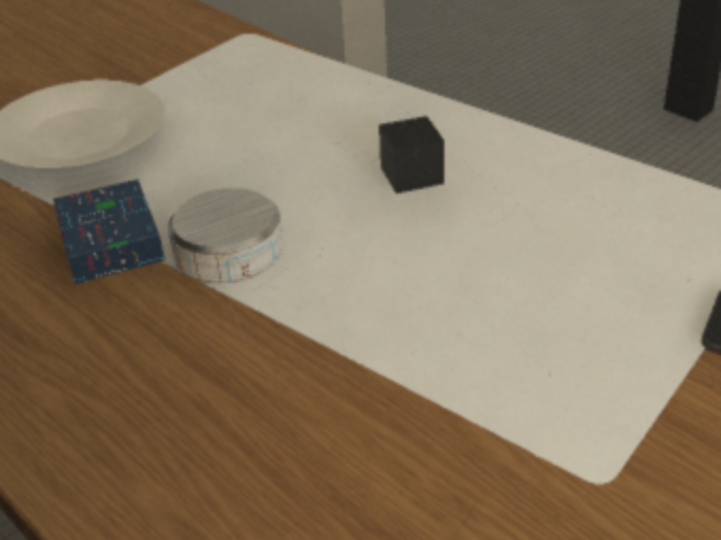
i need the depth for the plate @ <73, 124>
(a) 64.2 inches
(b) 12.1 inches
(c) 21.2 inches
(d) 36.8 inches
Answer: d
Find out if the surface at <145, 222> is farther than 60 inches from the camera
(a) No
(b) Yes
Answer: a
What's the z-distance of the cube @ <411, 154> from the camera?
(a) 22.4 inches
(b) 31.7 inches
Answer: b
